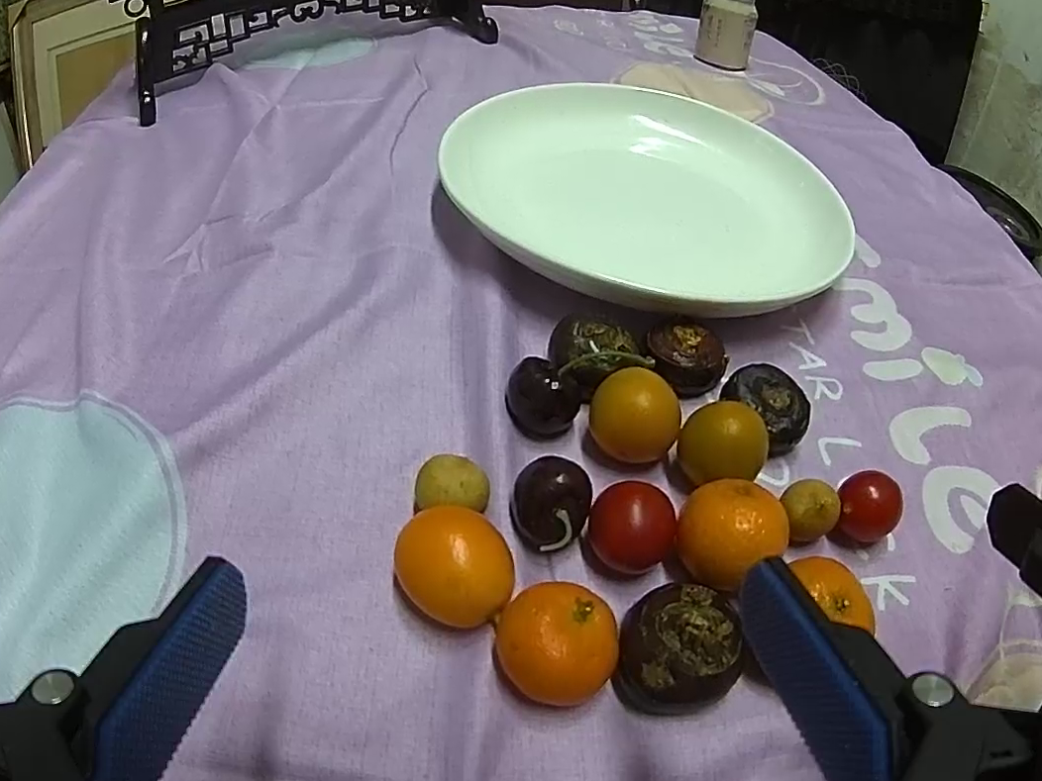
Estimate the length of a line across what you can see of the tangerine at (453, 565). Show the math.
Real size ≈ 3.5 cm
Edge pixels: (414, 605), (493, 526)
Size in the image = √((493 - 414)² + (605 - 526)²) = 112 px
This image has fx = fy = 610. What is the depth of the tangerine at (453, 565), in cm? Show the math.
Distance = focal length × real size / size in the image = 610 × 3.5 / 112 = 19.1 cm
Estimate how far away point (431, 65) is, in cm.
53.0
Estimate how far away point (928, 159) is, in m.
1.284
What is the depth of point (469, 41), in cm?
59.7
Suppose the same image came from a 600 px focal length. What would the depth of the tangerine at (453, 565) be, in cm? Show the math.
Distance = focal length × real size / size in the image = 600 × 3.5 / 112 = 18.8 cm
